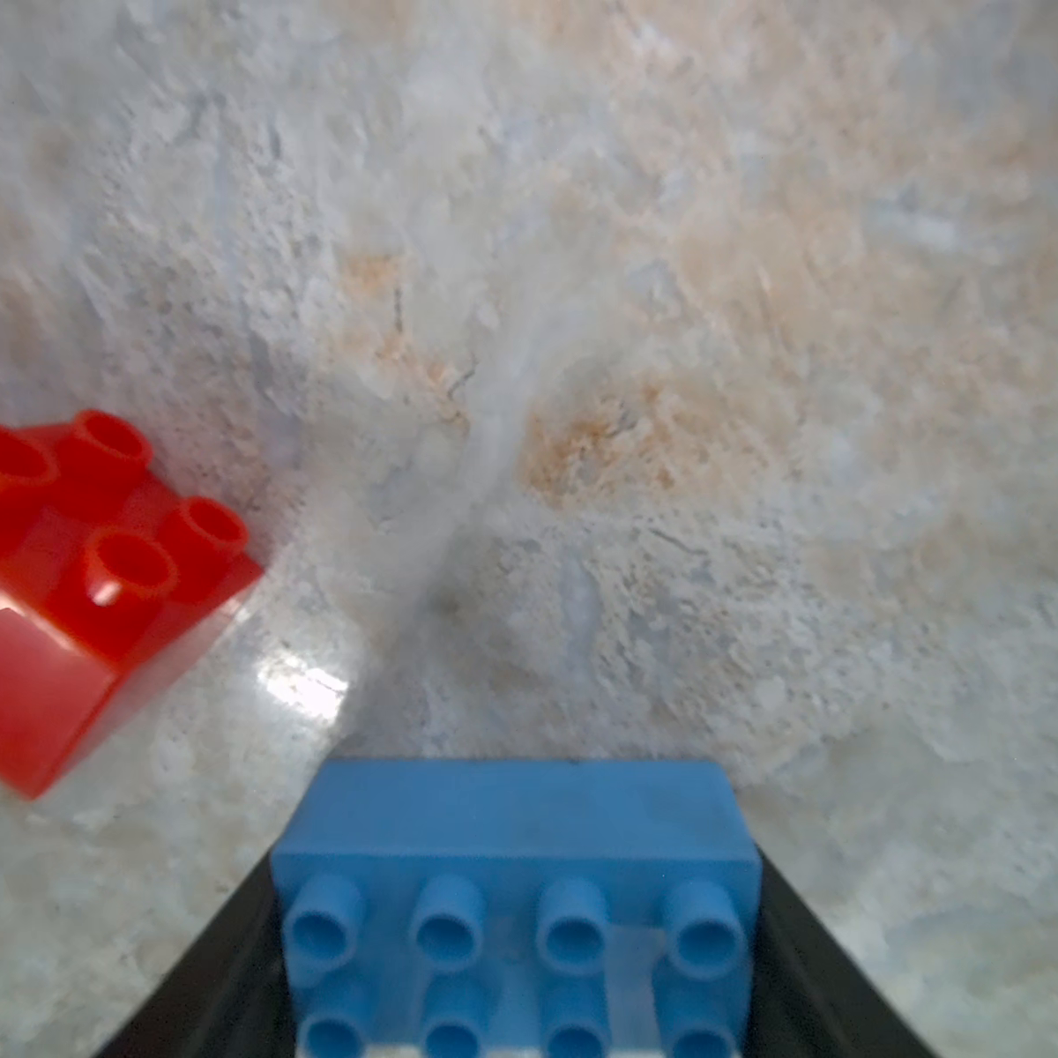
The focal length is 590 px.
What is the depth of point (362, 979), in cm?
7.7
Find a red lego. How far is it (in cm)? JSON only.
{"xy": [0, 570], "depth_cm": 5.9}
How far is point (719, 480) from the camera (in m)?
0.085
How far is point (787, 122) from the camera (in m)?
0.074
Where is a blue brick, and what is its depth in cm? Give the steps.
Position in the image: (511, 901)
Edge pixels: (286, 909), (756, 909)
Size in pixels = 756 - 286 = 470 px
Real size ≈ 5.9 cm
Distance from the camera = focal length · real size / size in pixels = 590 · 5.9 / 470 = 7.4 cm
